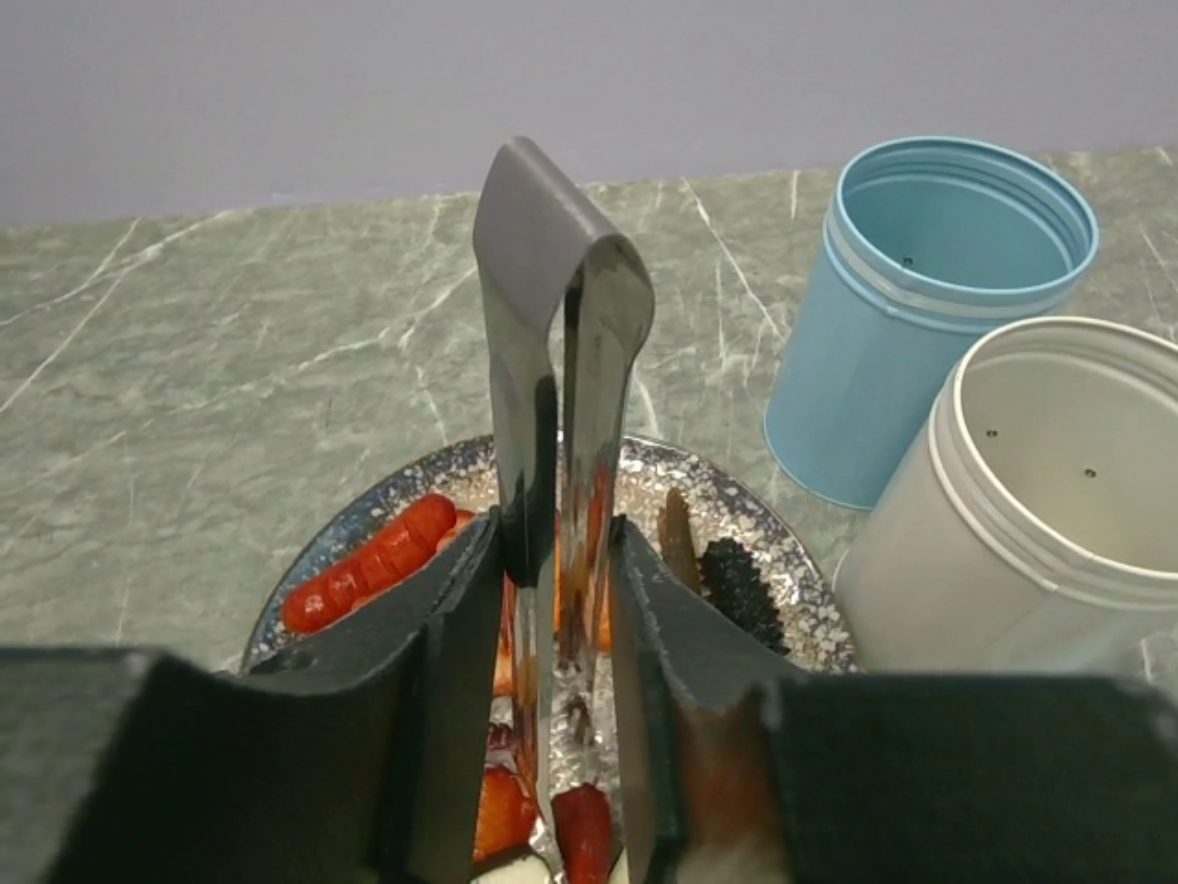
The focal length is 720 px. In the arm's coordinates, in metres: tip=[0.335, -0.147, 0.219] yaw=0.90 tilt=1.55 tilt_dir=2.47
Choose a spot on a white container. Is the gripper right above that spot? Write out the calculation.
White container: at (1016, 551)
Spot straight below the gripper: (557, 532)
Offset right in the image ≈ 0.141 m
Offset up in the image ≈ 0.036 m (measured in the arm's xy plane; from this camera angle, the point appears below the landing spot)
Image right, in the arm's axes = (cos(yaw), sin(yaw)) = (cos(0.90), sin(0.90)) = (0.622, 0.783)
Image up, in the arm's axes = (-sin(yaw), cos(yaw)) = (-0.783, 0.622)
Move = offset right × image right + offset up × image up = 0.141 × (0.622, 0.783) + 0.036 × (-0.783, 0.622) = (0.060, 0.133) m
New position = tip + move = (0.335, -0.147) + (0.060, 0.133) = (0.395, -0.014) m
Distance to move = √(0.060² + 0.133²) = 0.146 m
Lined up (within 0.02 m)? 0.146 ≥ 0.02, so no
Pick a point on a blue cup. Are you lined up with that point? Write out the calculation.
Blue cup: at (954, 238)
Spot straight below the gripper: (557, 532)
Offset right in the image ≈ 0.187 m
Offset up in the image ≈ 0.225 m
Image right, in the arm's axes = (cos(yaw), sin(yaw)) = (cos(0.90), sin(0.90)) = (0.622, 0.783)
Image up, in the arm's axes = (-sin(yaw), cos(yaw)) = (-0.783, 0.622)
Move = offset right × image right + offset up × image up = 0.187 × (0.622, 0.783) + 0.225 × (-0.783, 0.622) = (-0.060, 0.286) m
New position = tip + move = (0.335, -0.147) + (-0.060, 0.286) = (0.275, 0.139) m
Distance to move = √((-0.060)² + 0.286²) = 0.292 m
Lined up (within 0.02 m)? 0.292 ≥ 0.02, so no
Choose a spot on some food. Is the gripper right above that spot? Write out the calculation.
Food: at (402, 544)
Spot straight below the gripper: (557, 532)
Offset right in the image ≈ -0.079 m
Offset up in the image ≈ 0.093 m
Image right, in the arm's axes = (cos(yaw), sin(yaw)) = (cos(0.90), sin(0.90)) = (0.622, 0.783)
Image up, in the arm's axes = (-sin(yaw), cos(yaw)) = (-0.783, 0.622)
Move = offset right × image right + offset up × image up = -0.079 × (0.622, 0.783) + 0.093 × (-0.783, 0.622) = (-0.122, -0.004) m
New position = tip + move = (0.335, -0.147) + (-0.122, -0.004) = (0.213, -0.151) m
Distance to move = √((-0.122)² + (-0.004)²) = 0.122 m
Lined up (within 0.02 m)? 0.122 ≥ 0.02, so no
